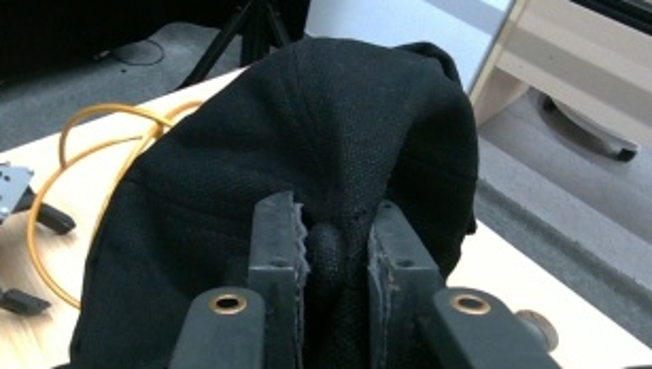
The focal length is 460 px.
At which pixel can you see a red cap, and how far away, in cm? not visible
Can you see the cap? yes
